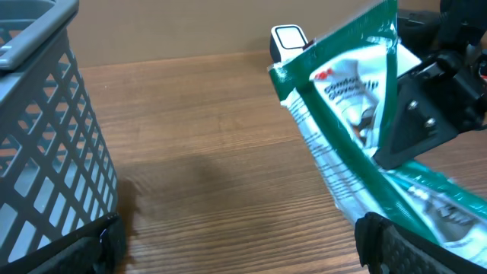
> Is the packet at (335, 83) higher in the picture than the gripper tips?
yes
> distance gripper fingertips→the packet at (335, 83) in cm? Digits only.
14.8
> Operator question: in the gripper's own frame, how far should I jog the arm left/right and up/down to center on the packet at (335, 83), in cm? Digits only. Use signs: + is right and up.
7.4, 2.5
